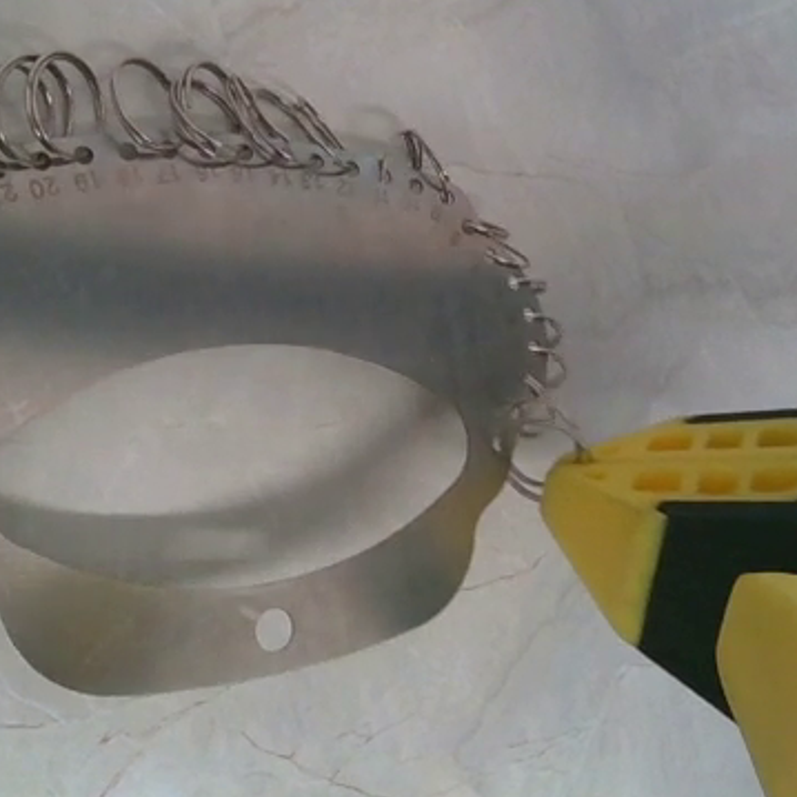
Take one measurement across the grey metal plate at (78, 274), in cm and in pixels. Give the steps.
Real size ≈ 11.9 cm
Edge pixels: (155, 162), (199, 684)
Size in pixels = sqrt((199 - 155)^2 + (684 - 162)^2) = 524 px
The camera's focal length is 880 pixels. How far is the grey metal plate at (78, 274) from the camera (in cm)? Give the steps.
Distance from the camera = focal length * real size / size in pixels = 880 * 11.9 / 524 = 20.0 cm
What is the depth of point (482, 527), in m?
0.249
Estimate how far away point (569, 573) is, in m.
0.268
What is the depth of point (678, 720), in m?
0.291
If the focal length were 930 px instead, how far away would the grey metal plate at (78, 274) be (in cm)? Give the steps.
Distance from the camera = focal length * real size / size in pixels = 930 * 11.9 / 524 = 21.1 cm
